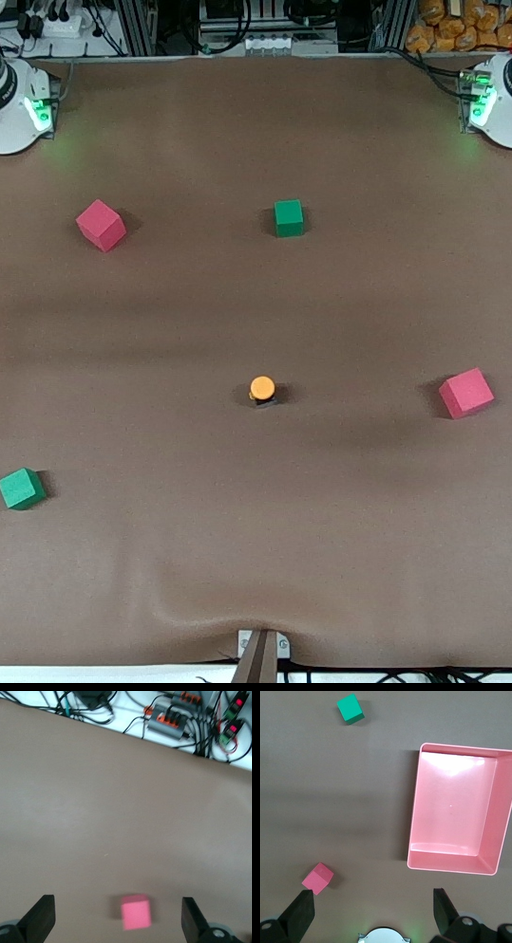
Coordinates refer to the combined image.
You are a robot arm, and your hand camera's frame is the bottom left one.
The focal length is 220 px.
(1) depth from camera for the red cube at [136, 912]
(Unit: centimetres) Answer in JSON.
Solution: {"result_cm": 49}
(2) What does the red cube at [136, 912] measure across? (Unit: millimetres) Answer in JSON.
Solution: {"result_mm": 68}
